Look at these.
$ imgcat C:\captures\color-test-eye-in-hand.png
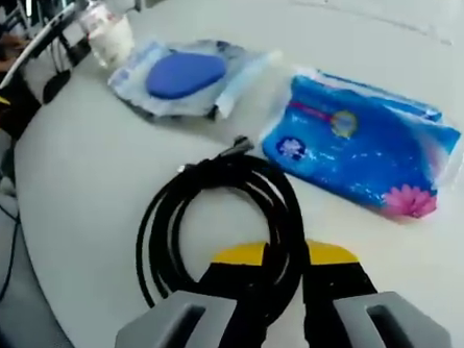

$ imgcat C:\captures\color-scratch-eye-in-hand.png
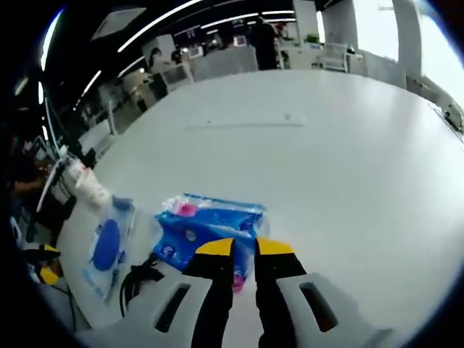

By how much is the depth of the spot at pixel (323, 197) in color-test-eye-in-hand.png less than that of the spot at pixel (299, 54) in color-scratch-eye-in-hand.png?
1.942 m.
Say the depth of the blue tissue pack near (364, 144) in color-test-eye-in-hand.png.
0.130 m.
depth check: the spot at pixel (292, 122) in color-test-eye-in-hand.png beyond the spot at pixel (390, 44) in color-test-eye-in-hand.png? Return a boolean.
False
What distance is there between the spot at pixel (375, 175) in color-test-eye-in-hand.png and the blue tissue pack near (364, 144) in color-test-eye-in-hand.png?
0.024 m.
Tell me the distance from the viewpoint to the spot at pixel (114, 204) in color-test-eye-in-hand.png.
0.173 m.
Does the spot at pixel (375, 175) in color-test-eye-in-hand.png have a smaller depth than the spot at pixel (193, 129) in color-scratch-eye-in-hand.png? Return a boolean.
True
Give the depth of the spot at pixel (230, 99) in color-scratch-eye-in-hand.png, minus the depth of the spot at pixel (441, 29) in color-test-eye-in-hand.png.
0.358 m.
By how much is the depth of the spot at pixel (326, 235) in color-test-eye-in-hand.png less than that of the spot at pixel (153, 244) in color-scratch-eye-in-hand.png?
0.081 m.
